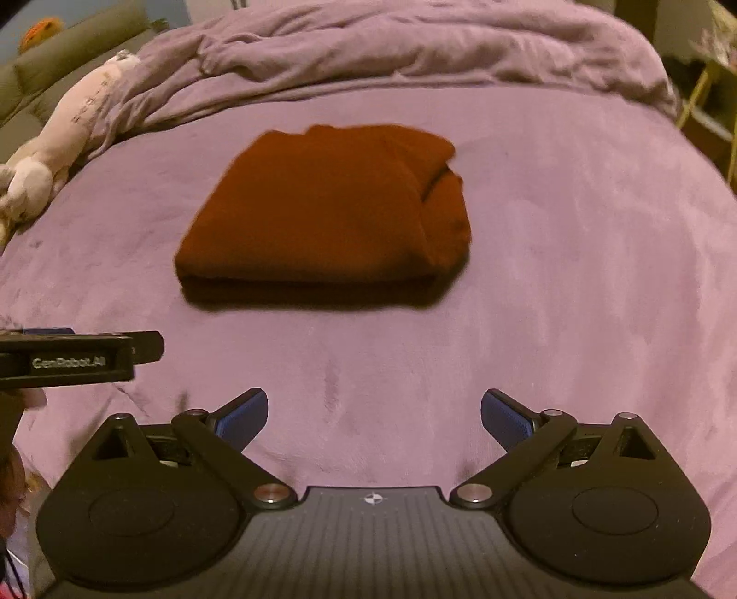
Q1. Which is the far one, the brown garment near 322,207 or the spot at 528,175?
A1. It's the spot at 528,175.

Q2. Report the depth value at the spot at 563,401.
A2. Somewhere near 18.3 centimeters.

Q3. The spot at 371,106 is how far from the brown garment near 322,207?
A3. 32.7 centimeters

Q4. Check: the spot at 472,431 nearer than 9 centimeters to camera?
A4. no

